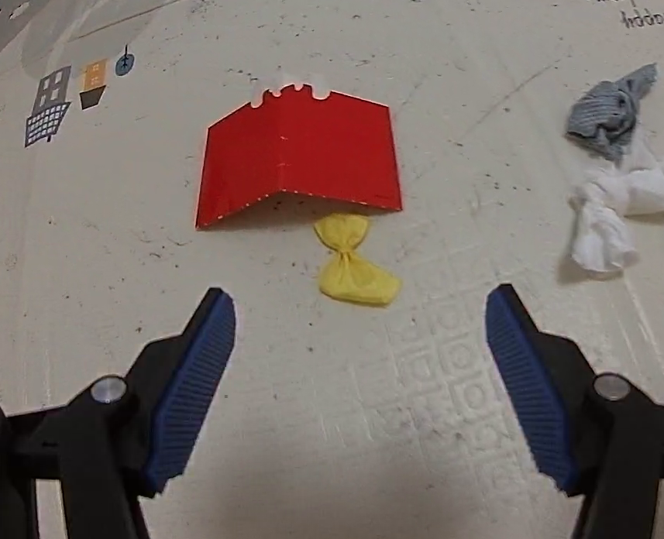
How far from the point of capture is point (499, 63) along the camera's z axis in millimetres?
336

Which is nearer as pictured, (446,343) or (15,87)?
(446,343)

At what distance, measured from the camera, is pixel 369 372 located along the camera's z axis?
269 millimetres

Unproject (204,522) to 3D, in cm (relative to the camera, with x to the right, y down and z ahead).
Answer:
(-7.5, 15.2, 24.5)

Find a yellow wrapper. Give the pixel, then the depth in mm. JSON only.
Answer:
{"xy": [357, 266], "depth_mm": 288}

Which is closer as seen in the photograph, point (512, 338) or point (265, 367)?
point (512, 338)

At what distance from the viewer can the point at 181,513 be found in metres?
0.248

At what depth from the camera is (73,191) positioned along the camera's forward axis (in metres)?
0.349

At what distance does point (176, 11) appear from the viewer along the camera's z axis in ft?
1.352

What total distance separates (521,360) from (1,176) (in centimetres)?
46.2

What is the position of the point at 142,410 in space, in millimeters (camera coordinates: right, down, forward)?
(-35, 27, 80)

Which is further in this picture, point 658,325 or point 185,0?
point 185,0

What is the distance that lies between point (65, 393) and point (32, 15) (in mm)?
532

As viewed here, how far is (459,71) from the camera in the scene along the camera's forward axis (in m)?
0.338

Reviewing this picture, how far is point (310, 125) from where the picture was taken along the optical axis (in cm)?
29.7

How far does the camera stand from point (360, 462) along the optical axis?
25.0cm

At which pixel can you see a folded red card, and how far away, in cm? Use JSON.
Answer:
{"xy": [299, 162], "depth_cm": 28.4}

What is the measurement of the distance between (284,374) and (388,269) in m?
0.089

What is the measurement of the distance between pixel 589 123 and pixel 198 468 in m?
0.337

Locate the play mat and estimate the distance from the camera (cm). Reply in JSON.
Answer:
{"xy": [433, 448], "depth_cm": 24.7}
